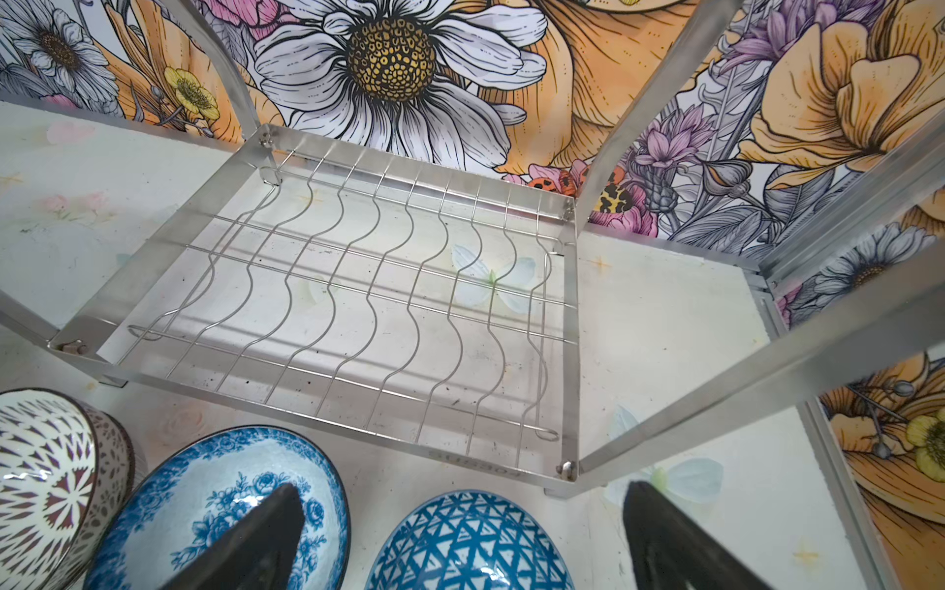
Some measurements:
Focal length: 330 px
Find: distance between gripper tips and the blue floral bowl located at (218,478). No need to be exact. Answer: 0.19 m
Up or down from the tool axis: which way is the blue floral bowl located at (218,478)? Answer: down
